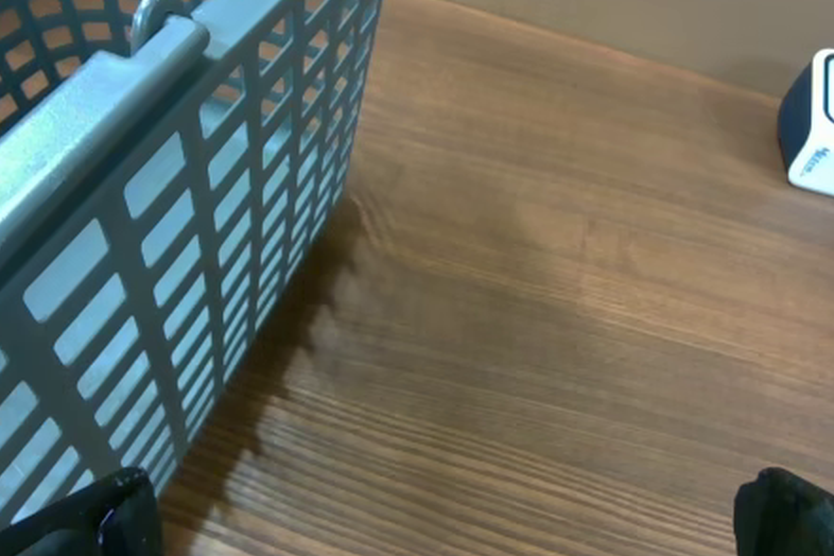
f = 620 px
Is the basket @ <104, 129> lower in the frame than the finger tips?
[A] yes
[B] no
B
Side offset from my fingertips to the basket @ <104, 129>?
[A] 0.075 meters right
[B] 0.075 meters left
B
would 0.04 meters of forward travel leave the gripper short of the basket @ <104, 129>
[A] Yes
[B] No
A
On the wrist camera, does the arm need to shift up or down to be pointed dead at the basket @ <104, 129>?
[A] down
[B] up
B
